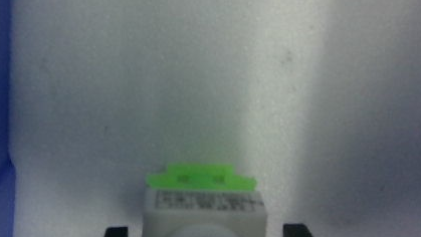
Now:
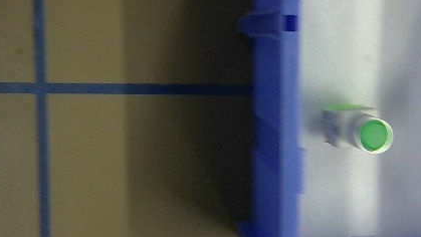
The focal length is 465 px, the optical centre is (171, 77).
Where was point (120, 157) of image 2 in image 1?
out of view
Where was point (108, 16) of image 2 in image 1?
out of view
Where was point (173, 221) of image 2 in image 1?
out of view
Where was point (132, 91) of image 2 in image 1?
out of view
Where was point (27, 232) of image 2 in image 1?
out of view
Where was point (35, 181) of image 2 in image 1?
out of view
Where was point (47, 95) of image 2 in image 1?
out of view
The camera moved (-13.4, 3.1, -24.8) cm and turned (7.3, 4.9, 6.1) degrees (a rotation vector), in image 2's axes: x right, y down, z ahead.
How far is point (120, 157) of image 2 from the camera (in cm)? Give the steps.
Same point in image 1: out of view, so can't triangulate
Estimated depth ≈ 43.1 cm
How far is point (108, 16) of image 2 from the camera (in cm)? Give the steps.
Same point in image 1: out of view, so can't triangulate
Estimated depth ≈ 41.6 cm
